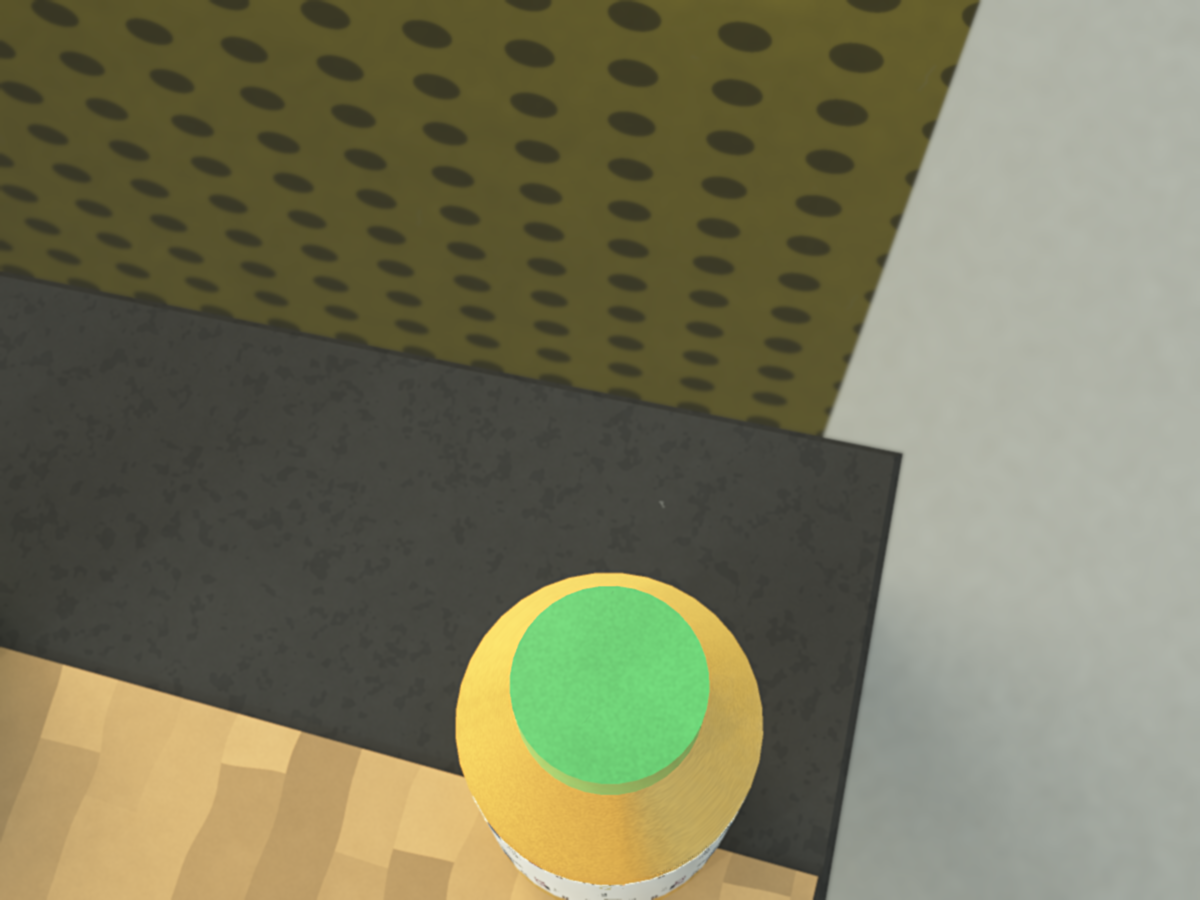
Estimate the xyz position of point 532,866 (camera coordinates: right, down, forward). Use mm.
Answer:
(-12, 73, 315)

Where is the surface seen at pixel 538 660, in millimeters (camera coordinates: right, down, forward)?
(-9, 32, 272)

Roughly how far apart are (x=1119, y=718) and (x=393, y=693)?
3.010 feet

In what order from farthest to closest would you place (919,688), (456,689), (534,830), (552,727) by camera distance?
(919,688), (456,689), (534,830), (552,727)

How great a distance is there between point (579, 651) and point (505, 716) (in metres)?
0.024

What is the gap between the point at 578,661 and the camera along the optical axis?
271 mm

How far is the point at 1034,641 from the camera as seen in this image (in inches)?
48.26

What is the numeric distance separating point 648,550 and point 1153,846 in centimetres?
89.1

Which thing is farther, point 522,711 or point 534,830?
point 534,830

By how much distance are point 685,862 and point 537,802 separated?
0.108ft

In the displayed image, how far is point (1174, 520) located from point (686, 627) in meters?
1.052

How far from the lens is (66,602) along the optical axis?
39.7 centimetres

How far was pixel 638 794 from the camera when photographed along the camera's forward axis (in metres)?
0.282

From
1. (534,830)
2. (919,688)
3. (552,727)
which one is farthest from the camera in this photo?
(919,688)

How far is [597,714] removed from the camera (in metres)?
0.269

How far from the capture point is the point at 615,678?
271 millimetres

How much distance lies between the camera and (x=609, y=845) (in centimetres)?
29.0

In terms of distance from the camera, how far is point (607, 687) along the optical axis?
0.270 metres

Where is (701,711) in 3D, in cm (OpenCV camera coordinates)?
(1.5, 3.9, 26.9)

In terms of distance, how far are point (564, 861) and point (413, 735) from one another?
99 mm

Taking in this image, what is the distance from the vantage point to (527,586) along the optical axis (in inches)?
15.64

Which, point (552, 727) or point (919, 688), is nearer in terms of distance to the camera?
point (552, 727)

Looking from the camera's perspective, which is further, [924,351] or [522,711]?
[924,351]
